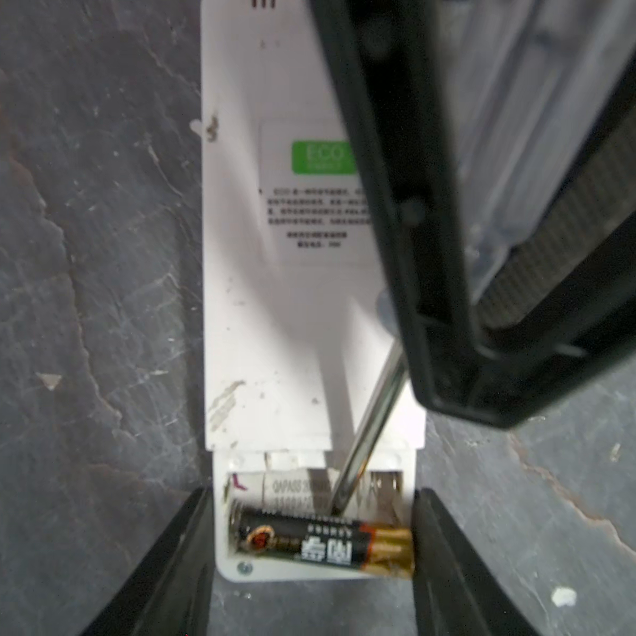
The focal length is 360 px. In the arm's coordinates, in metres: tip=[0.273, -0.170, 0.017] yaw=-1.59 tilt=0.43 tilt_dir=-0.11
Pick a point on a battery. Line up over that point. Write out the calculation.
Battery: pixel (336, 541)
Going straight down, the gripper lands at: (309, 513)
Offset right in the picture ~ 0.006 m
Offset up in the picture ~ -0.002 m
Picture right, in the arm's axes = (cos(yaw), sin(yaw)) = (cos(-1.59), sin(-1.59)) = (-0.019, -1.000)
Picture up, in the arm's axes = (-sin(yaw), cos(yaw)) = (1.000, -0.019)
Move = offset right * picture right + offset up * picture up = 0.006 * (-0.019, -1.000) + (-0.002) * (1.000, -0.019) = (-0.002, -0.006) m
Target = tip + move = (0.273, -0.170) + (-0.002, -0.006) = (0.271, -0.176) m
Distance to move = sqrt((-0.002)**2 + (-0.006)**2) = 0.006 m
Lined up to begin with (within 0.02 m)? 0.006 < 0.02, so yes
